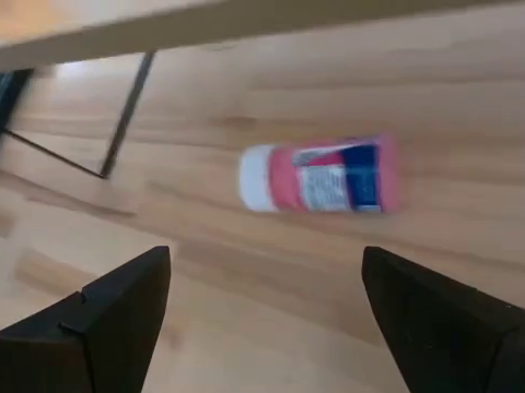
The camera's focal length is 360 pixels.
[request] Which way is the pinkish bottle near (x=321, y=179) from the gripper, left or right?
[reply] right
[request] Along the approach direction, how far must the gripper still advance to reach the pinkish bottle near (x=321, y=179) in cm?
[reply] 7.5 centimetres
[request] In the camera on the hand, the pinkish bottle near (x=321, y=179) is how much up or down from the gripper center line in cm?
[reply] 0.2 centimetres up
